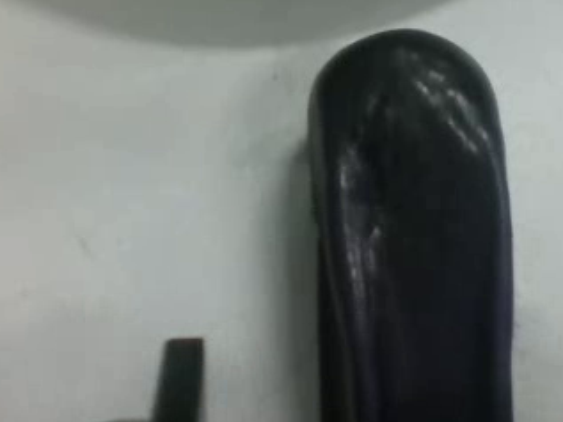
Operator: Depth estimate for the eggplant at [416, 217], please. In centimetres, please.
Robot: Estimated at 21.7cm.
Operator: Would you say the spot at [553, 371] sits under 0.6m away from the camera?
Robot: Yes.
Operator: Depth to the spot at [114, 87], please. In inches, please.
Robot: That's 10.2in.
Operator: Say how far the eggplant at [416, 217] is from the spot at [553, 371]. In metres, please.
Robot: 0.051m or so.
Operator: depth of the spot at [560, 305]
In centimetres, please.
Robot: Somewhere near 24.4cm.
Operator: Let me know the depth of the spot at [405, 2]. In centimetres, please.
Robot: Close to 27.1cm.
